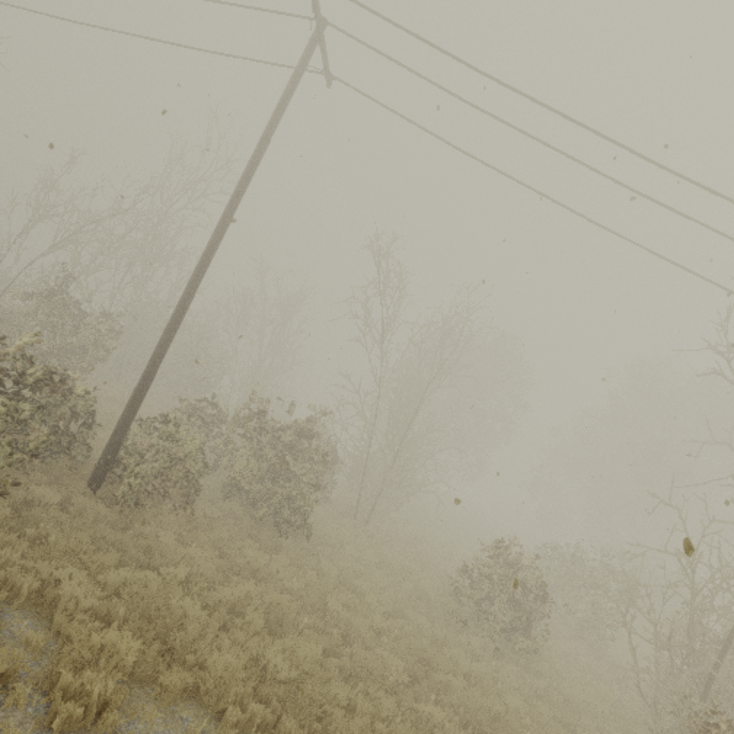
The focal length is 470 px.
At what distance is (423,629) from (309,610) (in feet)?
10.3

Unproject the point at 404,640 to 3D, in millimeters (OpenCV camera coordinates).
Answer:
(782, 5775, 9467)

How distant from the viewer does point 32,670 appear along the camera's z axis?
5.11 m

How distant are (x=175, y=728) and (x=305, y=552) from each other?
6805 millimetres

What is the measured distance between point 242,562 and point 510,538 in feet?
25.0

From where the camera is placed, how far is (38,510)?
792cm

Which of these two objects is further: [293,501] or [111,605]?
[293,501]

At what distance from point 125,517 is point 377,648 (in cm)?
598

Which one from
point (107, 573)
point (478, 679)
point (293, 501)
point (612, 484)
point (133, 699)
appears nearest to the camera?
point (133, 699)

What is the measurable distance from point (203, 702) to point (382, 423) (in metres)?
31.5

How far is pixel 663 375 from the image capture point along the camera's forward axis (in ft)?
106

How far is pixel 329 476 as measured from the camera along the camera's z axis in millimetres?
18874

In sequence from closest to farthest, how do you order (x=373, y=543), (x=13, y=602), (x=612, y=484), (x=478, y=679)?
(x=13, y=602), (x=478, y=679), (x=373, y=543), (x=612, y=484)

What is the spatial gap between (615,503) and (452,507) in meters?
12.4

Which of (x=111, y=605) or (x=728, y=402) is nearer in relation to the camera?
(x=111, y=605)

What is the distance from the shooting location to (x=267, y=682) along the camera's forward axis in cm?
657

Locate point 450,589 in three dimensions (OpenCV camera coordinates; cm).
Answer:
(262, 701, 1420)

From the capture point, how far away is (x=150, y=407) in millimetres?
22741

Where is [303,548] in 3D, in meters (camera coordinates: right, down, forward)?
(-1.72, 5.00, 12.40)

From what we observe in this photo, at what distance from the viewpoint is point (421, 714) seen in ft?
24.5

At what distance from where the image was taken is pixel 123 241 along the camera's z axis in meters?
18.4

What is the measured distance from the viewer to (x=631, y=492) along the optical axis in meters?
29.3

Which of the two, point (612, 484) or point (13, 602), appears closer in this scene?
point (13, 602)
